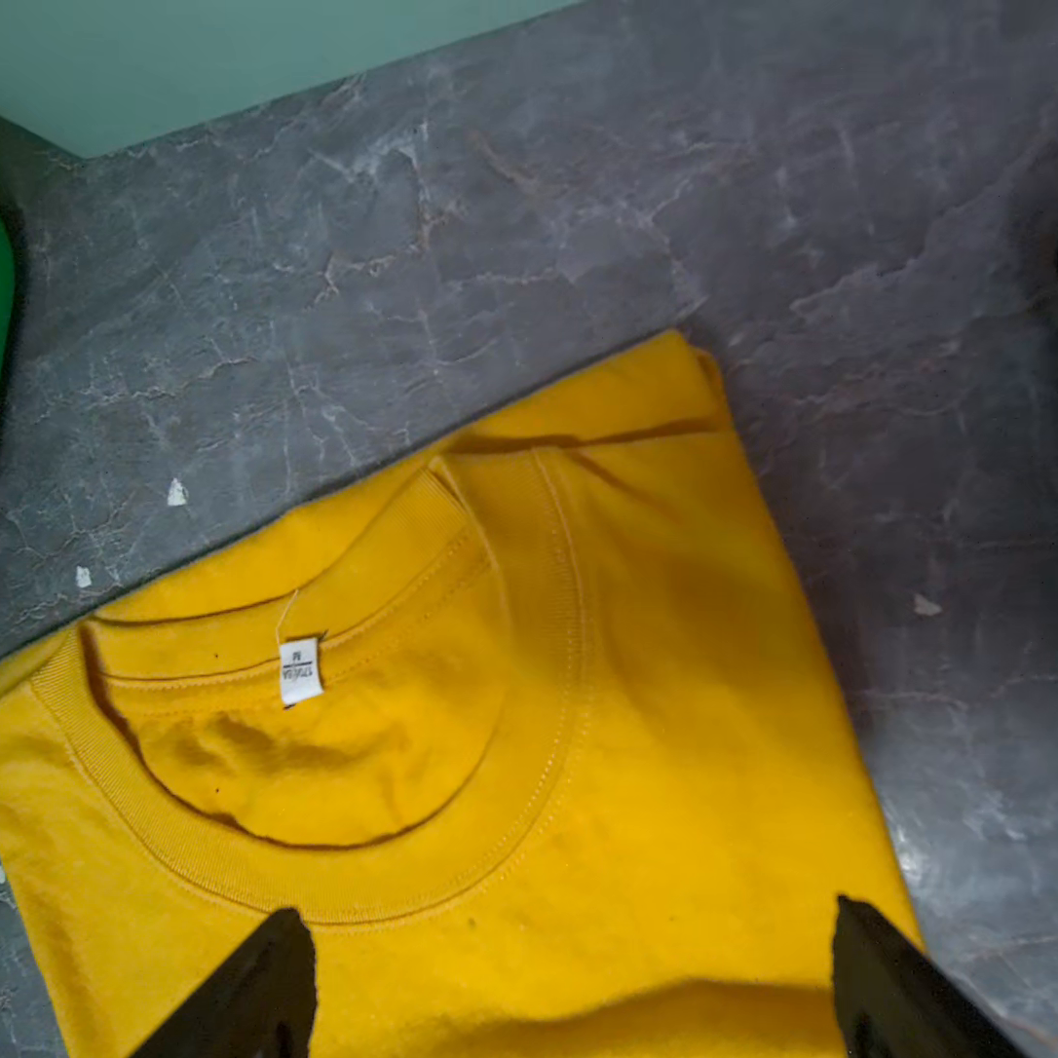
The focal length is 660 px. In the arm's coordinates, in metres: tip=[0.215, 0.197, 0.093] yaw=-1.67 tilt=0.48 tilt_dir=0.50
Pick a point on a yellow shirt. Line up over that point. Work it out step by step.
Yellow shirt: at (562, 821)
Going straight down, the gripper lands at: (648, 769)
Gap right in the picture ≈ -0.022 m
Gap up in the picture ≈ -0.016 m
Picture right, in the arm's axes = (cos(yaw), sin(yaw)) = (cos(-1.67), sin(-1.67)) = (-0.099, -0.995)
Picture up, in the arm's axes = (-sin(yaw), cos(yaw)) = (0.995, -0.099)
Move = gap right * picture right + gap up * picture up = -0.022 * (-0.099, -0.995) + (-0.016) * (0.995, -0.099) = (-0.014, 0.023) m
New position = tip + move = (0.215, 0.197) + (-0.014, 0.023) = (0.201, 0.220) m
Length of the move = sqrt((-0.014)^2 + 0.023^2) = 0.027 m
Already lined up (within 0.02 m)? 0.027 >= 0.02, so no
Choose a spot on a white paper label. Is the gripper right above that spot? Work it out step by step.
White paper label: at (302, 684)
Going straight down, the gripper lands at: (648, 769)
Gap right in the picture ≈ -0.099 m
Gap up in the picture ≈ 0.014 m
Picture right, in the arm's axes = (cos(yaw), sin(yaw)) = (cos(-1.67), sin(-1.67)) = (-0.099, -0.995)
Picture up, in the arm's axes = (-sin(yaw), cos(yaw)) = (0.995, -0.099)
Move = gap right * picture right + gap up * picture up = -0.099 * (-0.099, -0.995) + 0.014 * (0.995, -0.099) = (0.024, 0.097) m
New position = tip + move = (0.215, 0.197) + (0.024, 0.097) = (0.239, 0.294) m
Length of the move = sqrt(0.024^2 + 0.097^2) = 0.100 m
Lined up (within 0.02 m)? 0.100 >= 0.02, so no
